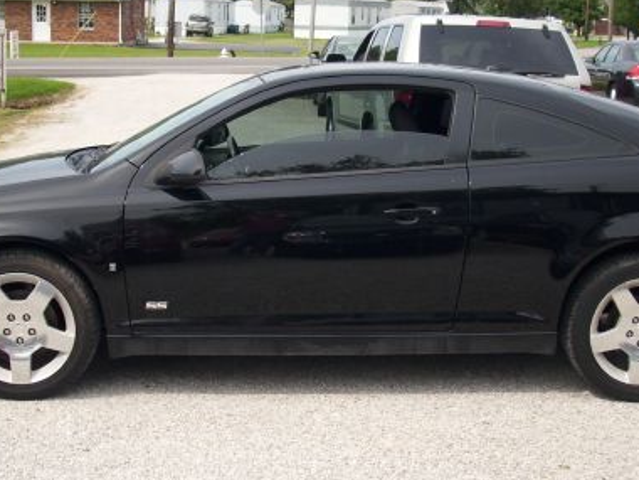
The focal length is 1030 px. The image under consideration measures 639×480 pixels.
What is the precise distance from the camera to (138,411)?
4.83 meters

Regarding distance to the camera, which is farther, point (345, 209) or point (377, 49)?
point (377, 49)

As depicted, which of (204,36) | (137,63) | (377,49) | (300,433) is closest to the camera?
(300,433)

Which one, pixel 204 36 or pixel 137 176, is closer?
pixel 137 176

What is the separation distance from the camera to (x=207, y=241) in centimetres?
485

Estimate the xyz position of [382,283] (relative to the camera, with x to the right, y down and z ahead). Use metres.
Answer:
(0.30, 0.21, 4.89)

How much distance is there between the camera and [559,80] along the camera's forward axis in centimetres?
907

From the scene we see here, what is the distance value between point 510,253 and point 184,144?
1.66m

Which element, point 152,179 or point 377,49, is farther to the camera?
point 377,49

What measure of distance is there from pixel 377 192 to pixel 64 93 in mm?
20667

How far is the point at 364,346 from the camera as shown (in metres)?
4.96

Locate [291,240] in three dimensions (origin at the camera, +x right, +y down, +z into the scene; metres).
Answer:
(-0.13, 0.00, 4.85)

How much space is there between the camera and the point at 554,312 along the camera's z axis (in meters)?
4.96

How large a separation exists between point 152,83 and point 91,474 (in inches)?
947

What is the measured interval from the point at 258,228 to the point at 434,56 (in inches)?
198

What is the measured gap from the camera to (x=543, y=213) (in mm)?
4873

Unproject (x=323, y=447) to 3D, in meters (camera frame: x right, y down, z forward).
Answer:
(0.02, 0.88, 4.44)

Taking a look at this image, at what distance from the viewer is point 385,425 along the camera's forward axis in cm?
469

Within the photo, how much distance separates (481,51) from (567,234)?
4836 mm

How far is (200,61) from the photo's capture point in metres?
41.1

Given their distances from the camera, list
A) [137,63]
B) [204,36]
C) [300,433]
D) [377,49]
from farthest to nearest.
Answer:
[204,36] > [137,63] > [377,49] > [300,433]

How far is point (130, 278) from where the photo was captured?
191 inches

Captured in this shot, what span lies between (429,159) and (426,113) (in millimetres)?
248
